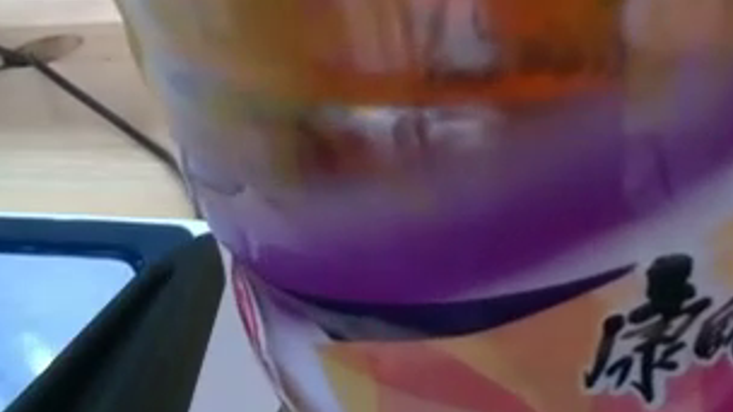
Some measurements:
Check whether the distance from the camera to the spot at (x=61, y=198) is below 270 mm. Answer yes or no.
No

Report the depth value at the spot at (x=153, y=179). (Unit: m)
Somewhere near 0.376 m.

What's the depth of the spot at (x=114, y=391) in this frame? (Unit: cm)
The depth is 9.1 cm.

